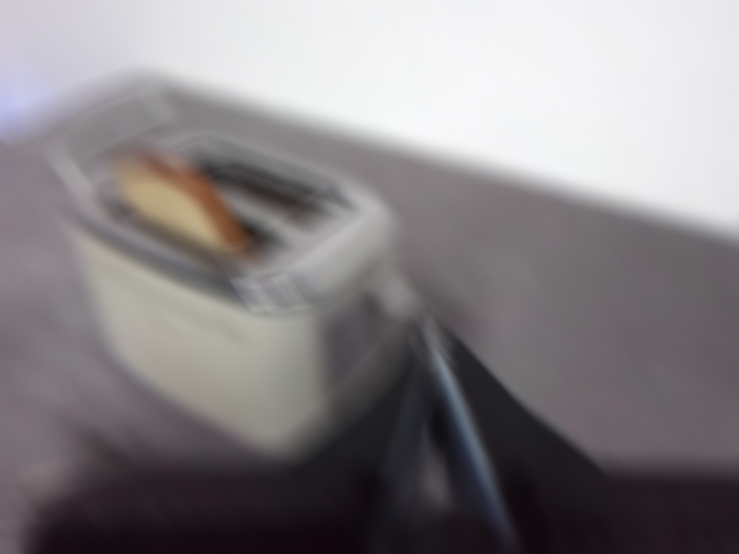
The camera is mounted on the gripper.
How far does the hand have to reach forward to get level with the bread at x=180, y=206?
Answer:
Approximately 30.9cm.
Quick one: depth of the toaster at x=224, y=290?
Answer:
Approximately 41.0cm.
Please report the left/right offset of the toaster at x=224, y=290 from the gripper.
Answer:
Left: 14.0cm.
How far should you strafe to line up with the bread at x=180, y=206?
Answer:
Left: 17.9cm.
